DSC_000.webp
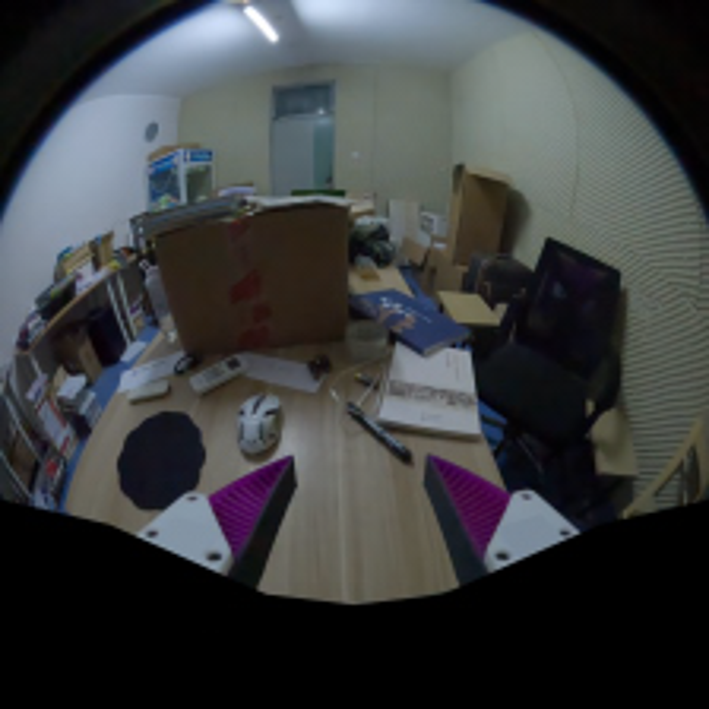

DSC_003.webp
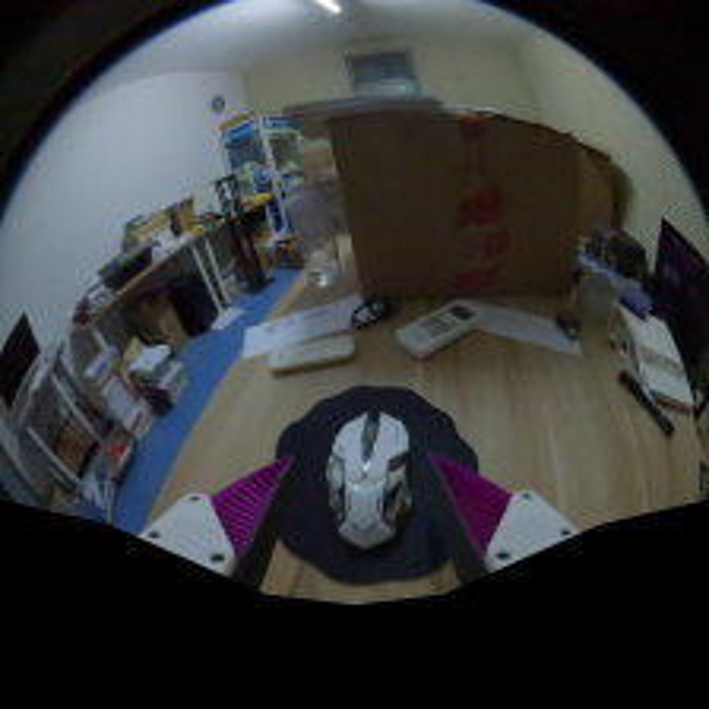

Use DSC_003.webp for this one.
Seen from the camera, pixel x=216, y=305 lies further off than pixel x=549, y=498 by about 1976 millimetres.
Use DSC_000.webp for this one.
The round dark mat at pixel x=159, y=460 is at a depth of 357 millimetres.
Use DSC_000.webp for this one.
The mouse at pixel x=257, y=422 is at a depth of 397 millimetres.
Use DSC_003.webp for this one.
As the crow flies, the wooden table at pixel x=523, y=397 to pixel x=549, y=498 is 126 millimetres.
